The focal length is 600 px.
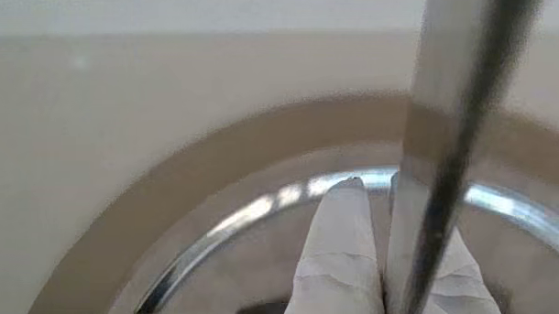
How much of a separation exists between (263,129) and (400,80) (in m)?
0.07

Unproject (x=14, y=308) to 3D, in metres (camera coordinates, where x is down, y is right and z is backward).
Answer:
(0.065, -0.113, -0.257)

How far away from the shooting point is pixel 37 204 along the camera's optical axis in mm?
281

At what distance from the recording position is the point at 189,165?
0.910 ft

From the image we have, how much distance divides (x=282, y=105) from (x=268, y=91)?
0.037 feet

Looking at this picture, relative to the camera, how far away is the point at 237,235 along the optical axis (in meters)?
0.26

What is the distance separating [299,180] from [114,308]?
95mm

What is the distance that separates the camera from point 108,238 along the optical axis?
266mm

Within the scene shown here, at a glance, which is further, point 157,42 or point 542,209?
point 157,42

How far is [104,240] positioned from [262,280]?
0.244 ft

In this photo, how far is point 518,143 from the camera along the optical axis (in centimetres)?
25.4

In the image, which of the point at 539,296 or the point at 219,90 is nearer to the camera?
the point at 539,296

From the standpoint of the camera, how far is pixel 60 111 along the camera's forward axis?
30.6 cm

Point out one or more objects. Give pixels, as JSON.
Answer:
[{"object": "slim steel utensil handle", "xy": [471, 30]}]

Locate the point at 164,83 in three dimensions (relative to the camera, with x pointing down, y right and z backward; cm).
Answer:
(-3.5, -5.6, -30.6)

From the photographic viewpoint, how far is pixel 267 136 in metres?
0.28

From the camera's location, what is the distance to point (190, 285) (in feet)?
0.81
